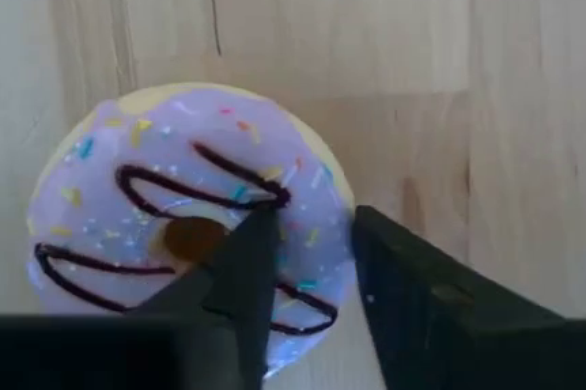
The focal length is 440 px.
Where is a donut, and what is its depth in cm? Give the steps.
Location: (186, 154)
Edges: (42, 172), (351, 258)
Apparent size = sqrt((351 - 42)^2 + (258 - 172)^2) = 321 px
Real size ≈ 7.4 cm
Depth = focal length * real size / apparent size = 440 * 7.4 / 321 = 10.1 cm
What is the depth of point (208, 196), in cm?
9.7
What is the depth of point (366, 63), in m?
0.11
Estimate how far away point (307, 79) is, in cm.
11.3
